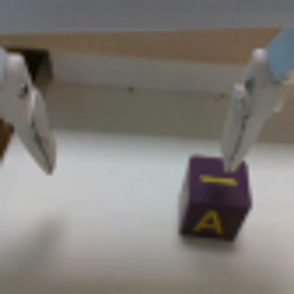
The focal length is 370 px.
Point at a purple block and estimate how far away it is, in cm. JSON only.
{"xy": [215, 201], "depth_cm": 19.4}
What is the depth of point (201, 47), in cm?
23.2
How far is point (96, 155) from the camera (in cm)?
25.8
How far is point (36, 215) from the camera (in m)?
0.221
